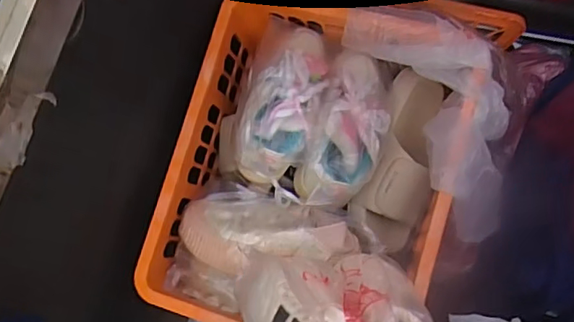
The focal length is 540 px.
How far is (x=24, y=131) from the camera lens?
16.79 inches

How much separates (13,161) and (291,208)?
1.242 ft

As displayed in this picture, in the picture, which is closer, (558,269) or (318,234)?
(318,234)

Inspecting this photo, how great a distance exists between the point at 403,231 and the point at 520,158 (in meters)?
0.236

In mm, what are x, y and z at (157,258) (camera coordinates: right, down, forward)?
(-177, 135, 739)

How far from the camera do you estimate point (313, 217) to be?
0.728 m

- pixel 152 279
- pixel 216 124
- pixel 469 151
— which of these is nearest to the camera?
pixel 469 151

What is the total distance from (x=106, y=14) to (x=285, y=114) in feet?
0.786

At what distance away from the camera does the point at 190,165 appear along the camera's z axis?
764 millimetres

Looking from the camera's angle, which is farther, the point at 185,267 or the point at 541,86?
the point at 541,86

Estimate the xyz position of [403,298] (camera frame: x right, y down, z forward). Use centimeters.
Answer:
(12.0, 14.2, 55.4)

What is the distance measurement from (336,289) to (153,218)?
0.292 m

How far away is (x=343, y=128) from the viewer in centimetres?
67.8

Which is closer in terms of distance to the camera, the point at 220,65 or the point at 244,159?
the point at 244,159

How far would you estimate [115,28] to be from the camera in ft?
1.858

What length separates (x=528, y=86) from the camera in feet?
2.814

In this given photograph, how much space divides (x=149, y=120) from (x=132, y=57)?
10.2 cm

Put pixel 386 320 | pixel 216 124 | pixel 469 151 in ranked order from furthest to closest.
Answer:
pixel 216 124 → pixel 469 151 → pixel 386 320

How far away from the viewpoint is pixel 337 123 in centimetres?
66.9

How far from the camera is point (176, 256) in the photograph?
0.762 meters

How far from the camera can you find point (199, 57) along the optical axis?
74.1 centimetres

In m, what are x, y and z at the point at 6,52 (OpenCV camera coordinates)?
(-0.206, -0.080, 0.393)

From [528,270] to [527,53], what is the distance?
1.143 ft
